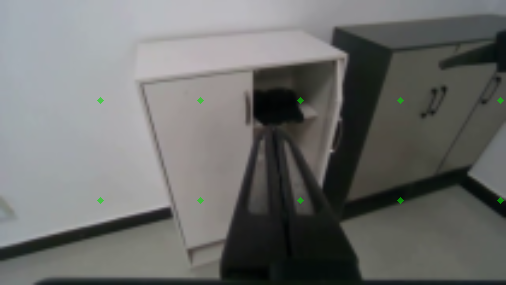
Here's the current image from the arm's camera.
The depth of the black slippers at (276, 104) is three feet.
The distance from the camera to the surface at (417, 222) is four feet.
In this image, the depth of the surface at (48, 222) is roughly four feet.
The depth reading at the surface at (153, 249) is four feet.
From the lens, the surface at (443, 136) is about four feet away.
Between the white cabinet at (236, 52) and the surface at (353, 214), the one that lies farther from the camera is the surface at (353, 214).
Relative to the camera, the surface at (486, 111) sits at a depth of four feet.
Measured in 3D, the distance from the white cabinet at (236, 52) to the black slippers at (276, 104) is one foot.
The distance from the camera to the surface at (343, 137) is four feet.
